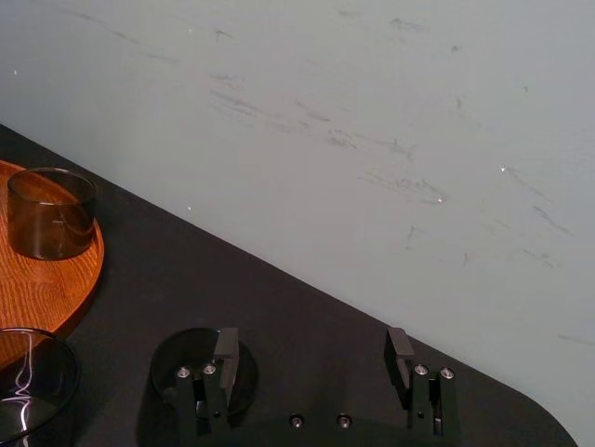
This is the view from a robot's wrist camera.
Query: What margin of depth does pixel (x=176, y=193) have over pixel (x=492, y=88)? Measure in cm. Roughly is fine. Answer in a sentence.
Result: The gap is 14 cm.
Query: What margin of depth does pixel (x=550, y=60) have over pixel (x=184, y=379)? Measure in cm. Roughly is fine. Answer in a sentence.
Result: The gap is 16 cm.
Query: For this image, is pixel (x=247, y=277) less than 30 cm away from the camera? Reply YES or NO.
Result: NO
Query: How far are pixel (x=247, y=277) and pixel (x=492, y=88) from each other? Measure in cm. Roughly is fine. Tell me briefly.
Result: 30 cm
